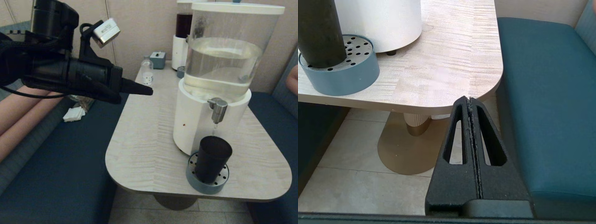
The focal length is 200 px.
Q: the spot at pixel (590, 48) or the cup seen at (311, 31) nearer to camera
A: cup seen at (311, 31)
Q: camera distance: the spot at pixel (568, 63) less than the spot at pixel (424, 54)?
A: Nope
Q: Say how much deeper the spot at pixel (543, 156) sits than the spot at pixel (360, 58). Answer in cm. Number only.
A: 26.0
